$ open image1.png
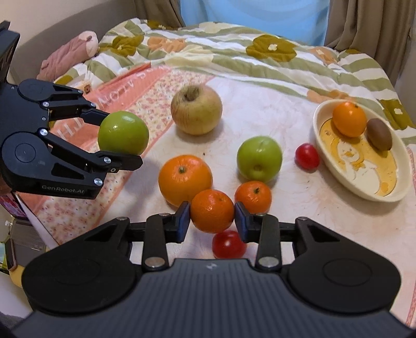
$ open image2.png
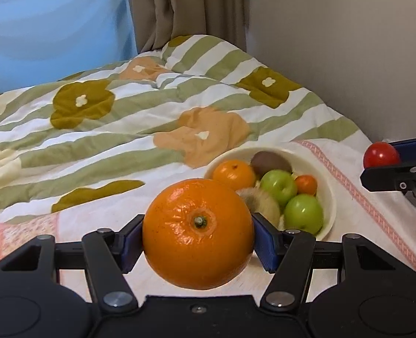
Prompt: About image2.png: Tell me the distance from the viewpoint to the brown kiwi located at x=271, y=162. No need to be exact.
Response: 0.41 metres

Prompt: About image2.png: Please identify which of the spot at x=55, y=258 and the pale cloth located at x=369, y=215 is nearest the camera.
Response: the spot at x=55, y=258

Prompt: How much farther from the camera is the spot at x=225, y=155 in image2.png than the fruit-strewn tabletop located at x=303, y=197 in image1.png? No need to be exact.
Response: 0.22 metres

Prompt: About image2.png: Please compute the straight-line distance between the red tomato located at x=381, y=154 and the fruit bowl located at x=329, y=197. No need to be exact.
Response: 0.21 metres

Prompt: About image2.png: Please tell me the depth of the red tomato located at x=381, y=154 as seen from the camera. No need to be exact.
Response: 0.17 metres

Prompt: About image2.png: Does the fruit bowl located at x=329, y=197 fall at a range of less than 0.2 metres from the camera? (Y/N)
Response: N

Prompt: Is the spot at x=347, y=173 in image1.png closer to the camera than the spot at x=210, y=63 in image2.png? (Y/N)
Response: Y

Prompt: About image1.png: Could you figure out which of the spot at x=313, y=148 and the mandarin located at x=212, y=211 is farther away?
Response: the spot at x=313, y=148

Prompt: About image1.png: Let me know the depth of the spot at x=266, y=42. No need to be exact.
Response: 0.83 metres

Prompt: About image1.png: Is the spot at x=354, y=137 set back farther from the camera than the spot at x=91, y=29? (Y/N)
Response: N

